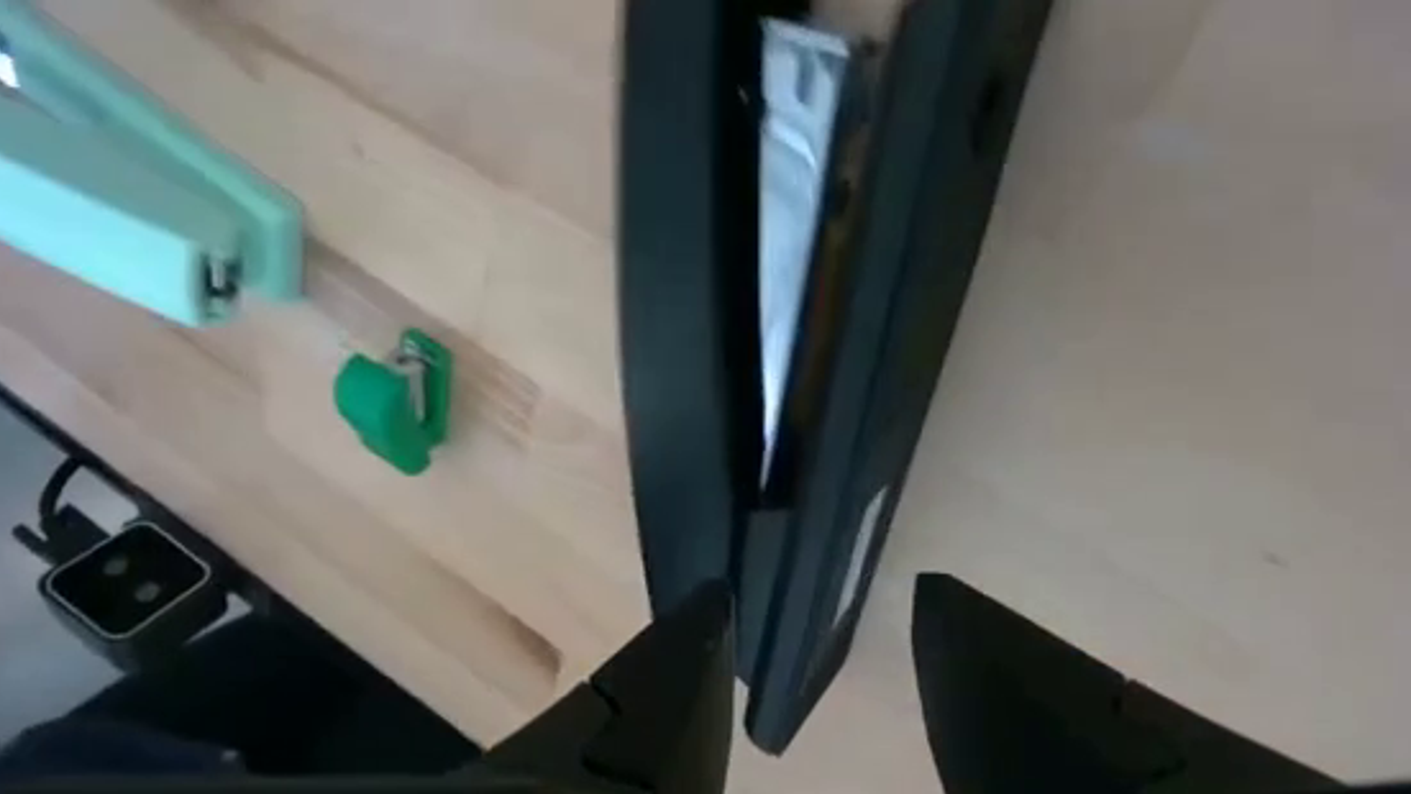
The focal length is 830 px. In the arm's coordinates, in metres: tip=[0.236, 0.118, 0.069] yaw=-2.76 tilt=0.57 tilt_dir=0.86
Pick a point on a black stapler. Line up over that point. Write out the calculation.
Black stapler: pixel (800, 334)
Where the gripper would land: (964, 392)
Error right in the picture: about -0.019 m
Error up in the picture: about 0.022 m
Picture right, in the arm's axes = (cos(yaw), sin(yaw)) = (cos(-2.76), sin(-2.76)) = (-0.928, -0.372)
Picture up, in the arm's axes = (-sin(yaw), cos(yaw)) = (0.372, -0.928)
Move = error right * picture right + error up * picture up = -0.019 * (-0.928, -0.372) + 0.022 * (0.372, -0.928) = (0.026, -0.013) m
New position = tip + move = (0.236, 0.118) + (0.026, -0.013) = (0.262, 0.105) m
Length of the move = sqrt(0.026^2 + (-0.013)^2) = 0.029 m
Lined up before moving (within 0.02 m)? 0.029 >= 0.02, so no
